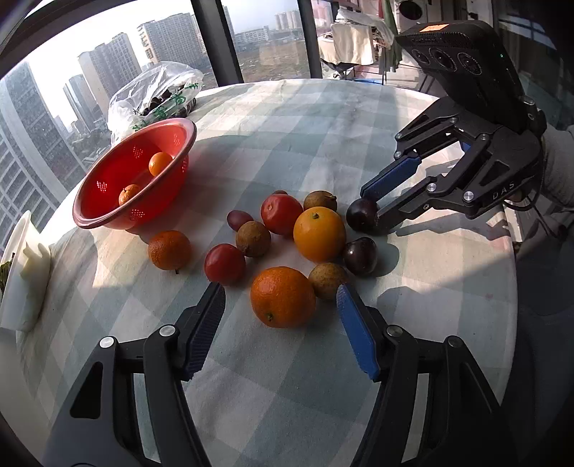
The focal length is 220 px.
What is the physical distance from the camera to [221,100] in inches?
16.47

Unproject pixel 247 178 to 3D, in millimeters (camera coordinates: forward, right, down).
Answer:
(232, -35, -56)

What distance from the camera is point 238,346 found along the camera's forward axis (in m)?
0.13

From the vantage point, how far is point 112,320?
154mm

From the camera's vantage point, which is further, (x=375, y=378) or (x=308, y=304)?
(x=308, y=304)

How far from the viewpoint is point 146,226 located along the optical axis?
0.22 m

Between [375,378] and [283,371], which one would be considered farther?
[283,371]

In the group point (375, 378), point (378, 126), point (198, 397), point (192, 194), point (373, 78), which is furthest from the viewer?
point (373, 78)

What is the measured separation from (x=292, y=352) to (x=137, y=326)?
0.437 feet

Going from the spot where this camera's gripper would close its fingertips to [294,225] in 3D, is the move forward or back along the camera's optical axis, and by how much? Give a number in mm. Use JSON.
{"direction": "forward", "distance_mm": 22}

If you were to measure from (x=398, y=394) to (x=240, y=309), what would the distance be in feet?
0.40

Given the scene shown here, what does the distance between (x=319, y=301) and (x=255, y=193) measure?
0.12 m

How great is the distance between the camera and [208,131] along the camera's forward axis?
1.085 feet

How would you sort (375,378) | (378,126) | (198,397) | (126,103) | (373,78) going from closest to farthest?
(375,378) < (198,397) < (378,126) < (126,103) < (373,78)

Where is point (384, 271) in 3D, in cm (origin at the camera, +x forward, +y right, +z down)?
(14.8, 7.6, 3.0)

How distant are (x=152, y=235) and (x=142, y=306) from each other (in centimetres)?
8.2

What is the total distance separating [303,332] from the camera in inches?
5.25

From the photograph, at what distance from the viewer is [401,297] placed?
0.437ft

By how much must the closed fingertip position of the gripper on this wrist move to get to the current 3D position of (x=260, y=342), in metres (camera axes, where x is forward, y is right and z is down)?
(0.002, -0.012, 0.039)

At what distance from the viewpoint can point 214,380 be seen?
11.8 cm

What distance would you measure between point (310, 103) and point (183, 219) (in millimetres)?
280

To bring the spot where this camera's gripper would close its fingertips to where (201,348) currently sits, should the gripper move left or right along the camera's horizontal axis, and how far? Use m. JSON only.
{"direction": "left", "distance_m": 0.032}

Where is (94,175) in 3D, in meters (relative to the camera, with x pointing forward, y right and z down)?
(0.234, -0.273, -0.080)

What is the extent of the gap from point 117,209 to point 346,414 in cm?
23.8

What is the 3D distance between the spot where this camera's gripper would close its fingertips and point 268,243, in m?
0.04

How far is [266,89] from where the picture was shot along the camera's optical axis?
41.6cm

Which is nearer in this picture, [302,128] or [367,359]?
[367,359]
